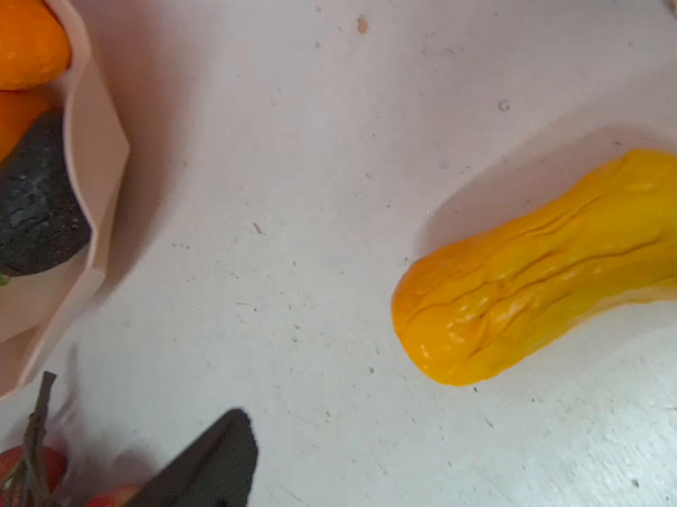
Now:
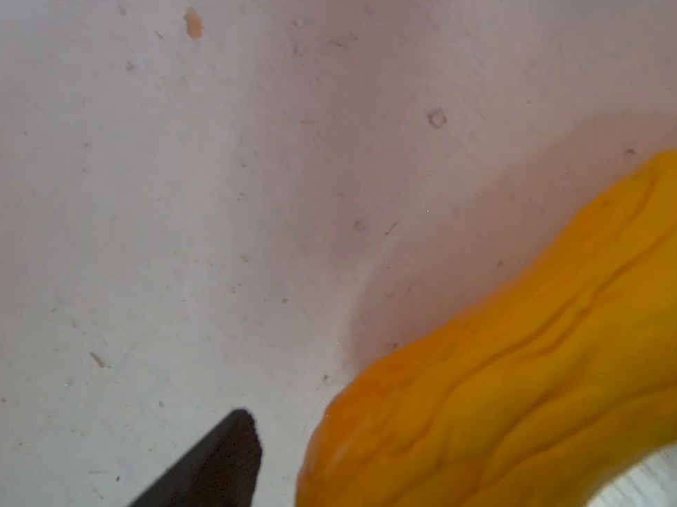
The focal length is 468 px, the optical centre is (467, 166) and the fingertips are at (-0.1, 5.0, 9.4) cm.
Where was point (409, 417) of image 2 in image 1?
[468, 262]
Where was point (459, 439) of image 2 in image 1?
[496, 272]
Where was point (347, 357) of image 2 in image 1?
[421, 247]
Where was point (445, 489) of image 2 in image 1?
[485, 296]
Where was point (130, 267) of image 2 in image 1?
[291, 170]
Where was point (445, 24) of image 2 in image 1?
[518, 50]
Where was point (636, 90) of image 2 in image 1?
[626, 107]
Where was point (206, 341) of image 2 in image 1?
[332, 225]
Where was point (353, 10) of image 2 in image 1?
[463, 33]
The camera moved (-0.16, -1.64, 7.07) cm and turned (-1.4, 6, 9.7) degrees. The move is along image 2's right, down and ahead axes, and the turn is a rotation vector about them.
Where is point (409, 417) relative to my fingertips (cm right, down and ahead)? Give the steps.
Match in image 1: (468, 262)
Lens distortion: small
With the camera's turn undone = (468, 262) rotated by (1.4, -6, -9.7) degrees = (434, 253)
Parallax in y = 253 - 417 = -164 px
Pixels from centre = 253 - 166 = 87 px
Depth = (focal length * move down - pixels from centre * move ahead) / parallax = (468 * (-1.64) - 87 * 7.07) / (-164) = (-767.52 - 615.09) / (-164) = -1382.61 / (-164) = 8.4 cm
Right of the camera ~ -1.0 cm
Down from the camera ~ 4.2 cm
Offset = (right, down, depth) - fingertips = (-1.0, 4.2, 8.4) - (-0.1, 5.0, 9.4) = (-0.9, -0.8, -1.0) cm
Is that point where the fingertips would close? maybe
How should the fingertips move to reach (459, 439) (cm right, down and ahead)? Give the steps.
Match in image 1: (496, 272)
Lens distortion: small
With the camera's turn undone = (496, 272) rotated by (1.4, -6, -9.7) degrees = (464, 258)
Parallax in y = 258 - 439 = -181 px
Pixels from centre = 258 - 166 = 92 px
Depth = (focal length * move down - pixels from centre * move ahead) / parallax = (468 * (-1.64) - 92 * 7.07) / (-181) = (-767.52 - 650.44) / (-181) = -1417.96 / (-181) = 7.8 cm
Right of the camera ~ -0.1 cm
Down from the camera ~ 4.3 cm
Offset = (right, down, depth) - fingertips = (-0.1, 4.3, 7.8) - (-0.1, 5.0, 9.4) = (0.0, -0.7, -1.6) cm
Is that point where the fingertips would close? maybe
